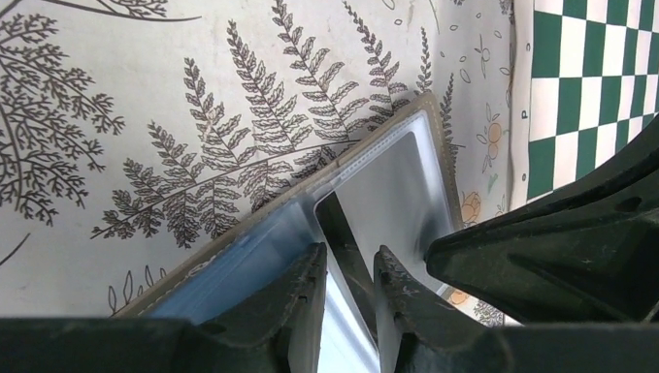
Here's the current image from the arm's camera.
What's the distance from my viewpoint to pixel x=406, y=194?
about 17.5 cm
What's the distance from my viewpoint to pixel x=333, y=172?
about 15.3 cm
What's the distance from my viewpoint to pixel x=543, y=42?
about 24.1 cm
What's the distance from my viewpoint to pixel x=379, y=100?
about 16.8 cm
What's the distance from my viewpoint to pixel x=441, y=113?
about 19.2 cm
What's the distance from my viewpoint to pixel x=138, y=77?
about 11.3 cm
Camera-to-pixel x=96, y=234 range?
about 11.1 cm
